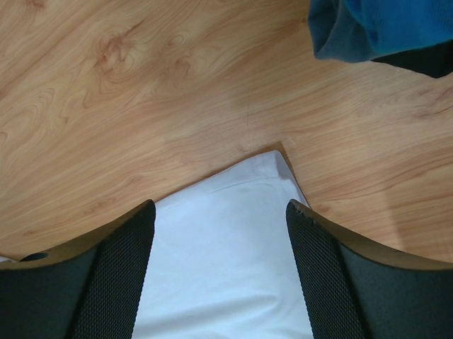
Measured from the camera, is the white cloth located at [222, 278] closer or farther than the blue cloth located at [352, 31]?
farther
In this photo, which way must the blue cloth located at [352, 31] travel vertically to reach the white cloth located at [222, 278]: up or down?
down
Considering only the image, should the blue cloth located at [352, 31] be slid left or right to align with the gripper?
left
